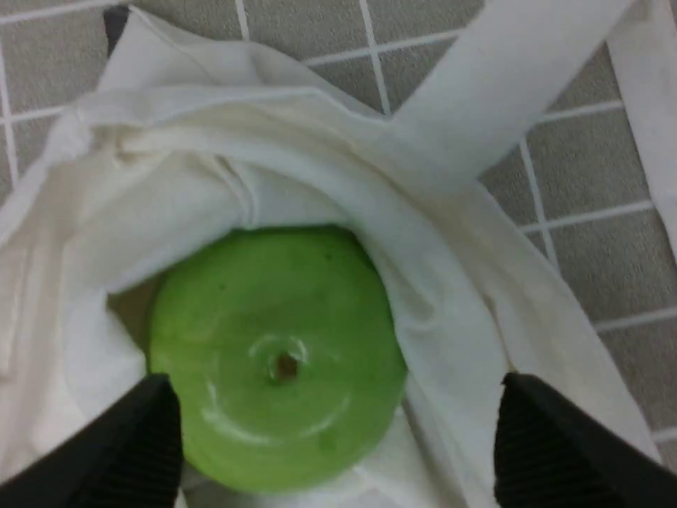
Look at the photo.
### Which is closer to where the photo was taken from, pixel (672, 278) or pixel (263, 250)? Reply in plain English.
In the comparison between pixel (672, 278) and pixel (263, 250), the closer to the camera is pixel (263, 250).

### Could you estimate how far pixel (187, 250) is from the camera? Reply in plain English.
The depth at pixel (187, 250) is 173 millimeters.

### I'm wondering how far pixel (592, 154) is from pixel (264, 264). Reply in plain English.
Between pixel (264, 264) and pixel (592, 154), the distance is 144 millimeters.

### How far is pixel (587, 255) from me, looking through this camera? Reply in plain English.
The estimated depth of pixel (587, 255) from the camera is 239 millimeters.

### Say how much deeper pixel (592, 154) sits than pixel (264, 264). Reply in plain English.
The range offset of pixel (592, 154) beyond pixel (264, 264) is 75 millimeters.

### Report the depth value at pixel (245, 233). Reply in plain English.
From where the picture was taken, pixel (245, 233) is about 178 millimeters away.

